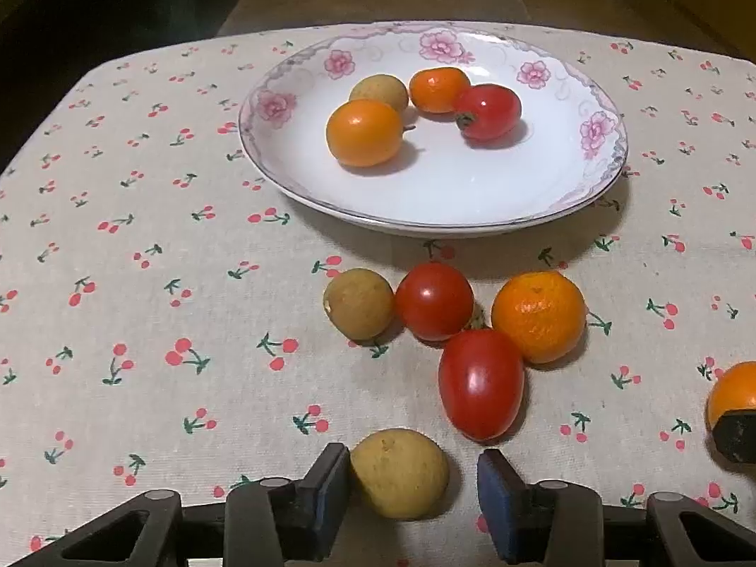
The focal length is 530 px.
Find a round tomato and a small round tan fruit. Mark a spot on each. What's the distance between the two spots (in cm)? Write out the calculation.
Round tomato: pixel (479, 368), depth ≈ 16.9 cm
Small round tan fruit: pixel (401, 467), depth ≈ 14.8 cm
Gap across the image ≈ 3.7 cm
Depth gap = 16.9 - 14.8 = 2.1 cm
Straight-line distance = √(gap across the image² + depth gap²) = √(3.7² + 2.1²) = 4.3 cm
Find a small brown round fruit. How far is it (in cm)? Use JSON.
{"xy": [381, 87], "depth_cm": 25.1}
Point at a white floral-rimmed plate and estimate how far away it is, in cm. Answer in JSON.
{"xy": [444, 186], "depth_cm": 24.4}
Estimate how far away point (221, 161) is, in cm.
26.1
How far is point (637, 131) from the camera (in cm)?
28.9
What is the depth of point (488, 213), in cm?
23.4
